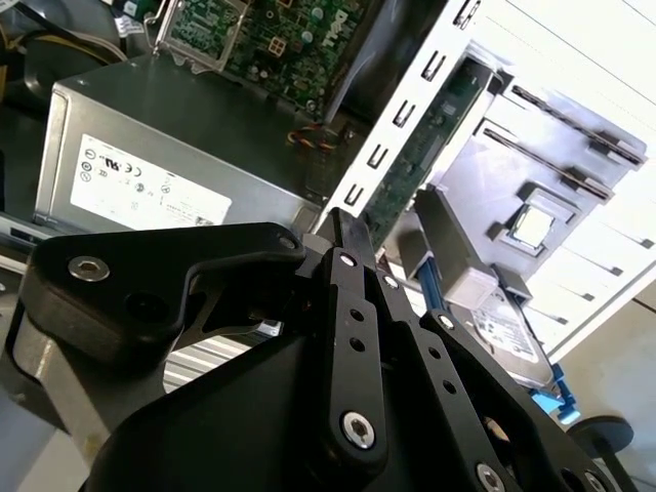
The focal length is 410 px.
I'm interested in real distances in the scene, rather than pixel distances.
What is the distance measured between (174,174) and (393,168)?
0.193 m

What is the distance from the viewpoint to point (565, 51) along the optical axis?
1.040 feet

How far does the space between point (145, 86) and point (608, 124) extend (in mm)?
363

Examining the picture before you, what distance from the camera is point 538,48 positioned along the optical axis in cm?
31.5

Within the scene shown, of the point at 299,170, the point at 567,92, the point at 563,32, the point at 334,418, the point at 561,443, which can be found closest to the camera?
the point at 334,418

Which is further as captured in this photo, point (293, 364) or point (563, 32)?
point (563, 32)

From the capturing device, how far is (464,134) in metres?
0.275

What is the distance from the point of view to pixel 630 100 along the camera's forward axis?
338mm

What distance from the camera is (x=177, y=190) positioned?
212 mm

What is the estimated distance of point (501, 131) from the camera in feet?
1.116

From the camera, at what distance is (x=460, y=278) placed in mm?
260

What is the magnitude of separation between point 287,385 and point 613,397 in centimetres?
229.2

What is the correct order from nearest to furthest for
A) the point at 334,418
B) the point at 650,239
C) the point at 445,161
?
the point at 334,418, the point at 445,161, the point at 650,239

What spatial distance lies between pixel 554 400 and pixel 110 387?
32.4 cm

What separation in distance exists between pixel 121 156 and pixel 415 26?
0.153 m

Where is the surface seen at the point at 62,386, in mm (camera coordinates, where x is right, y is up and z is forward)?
(-43, -23, 65)

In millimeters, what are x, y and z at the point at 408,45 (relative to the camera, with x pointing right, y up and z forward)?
(35, 87, 175)

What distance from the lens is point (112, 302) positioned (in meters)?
0.067

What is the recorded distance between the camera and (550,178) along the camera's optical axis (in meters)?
0.368

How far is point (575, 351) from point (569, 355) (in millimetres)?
30

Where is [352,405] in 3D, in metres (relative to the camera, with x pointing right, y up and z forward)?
(0.004, -0.026, 0.065)

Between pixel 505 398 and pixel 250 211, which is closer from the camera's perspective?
pixel 505 398

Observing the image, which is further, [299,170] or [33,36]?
[33,36]
